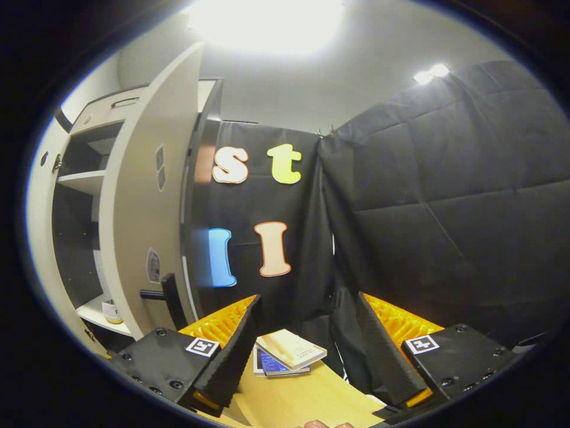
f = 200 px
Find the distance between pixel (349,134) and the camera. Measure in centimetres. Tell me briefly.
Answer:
About 82.6 cm.
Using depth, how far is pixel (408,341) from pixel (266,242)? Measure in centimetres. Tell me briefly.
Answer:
Looks like 82.8 cm.
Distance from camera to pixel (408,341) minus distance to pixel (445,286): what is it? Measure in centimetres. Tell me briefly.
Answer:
Roughly -31.8 cm.
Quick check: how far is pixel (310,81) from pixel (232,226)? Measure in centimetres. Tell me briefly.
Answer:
Best guess: 124.0 cm.
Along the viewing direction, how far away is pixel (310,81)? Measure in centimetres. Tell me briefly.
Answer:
Maybe 103.7 cm.
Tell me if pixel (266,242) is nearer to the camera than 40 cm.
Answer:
nope
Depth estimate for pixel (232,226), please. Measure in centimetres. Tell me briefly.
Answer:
Roughly 80.9 cm.
